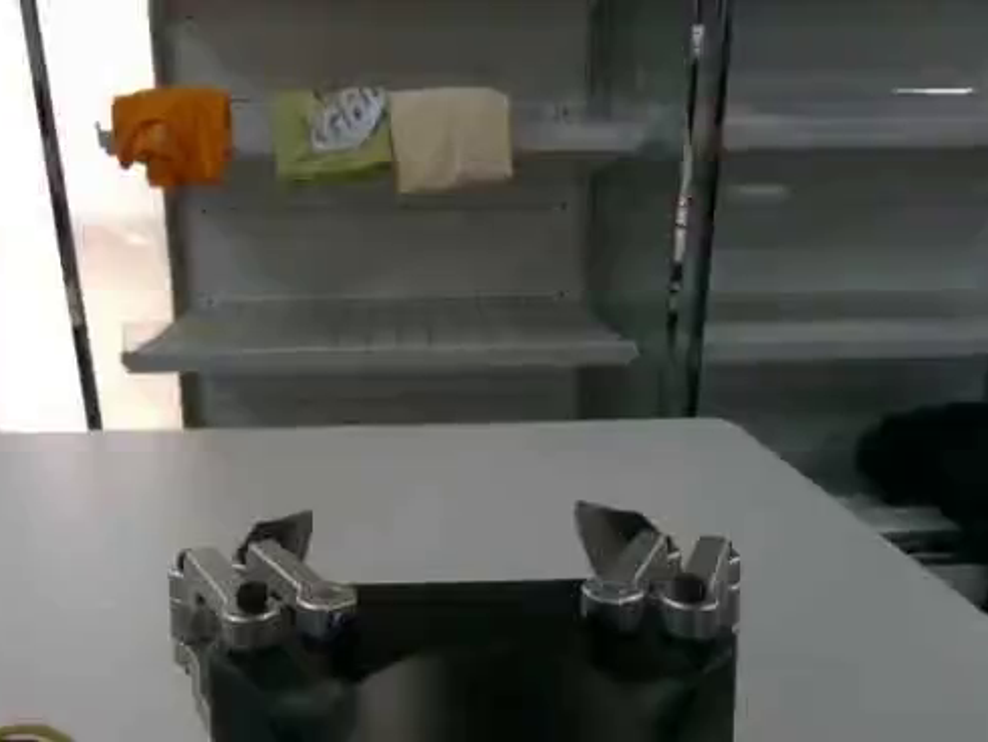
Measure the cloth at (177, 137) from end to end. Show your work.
Real span ≈ 18.8 cm
Endpoints: (113, 137), (230, 137)
Apparent span = 230 - 113 = 117 px
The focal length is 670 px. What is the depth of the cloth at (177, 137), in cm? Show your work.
Distance from the camera = focal length × real span / apparent span = 670 × 18.8 / 117 = 107.7 cm
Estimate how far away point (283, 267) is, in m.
1.49
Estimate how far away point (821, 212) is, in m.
1.48
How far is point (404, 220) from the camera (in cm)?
146.5
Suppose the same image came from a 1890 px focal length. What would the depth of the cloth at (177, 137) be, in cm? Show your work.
Distance from the camera = focal length × real span / apparent span = 1890 × 18.8 / 117 = 303.7 cm
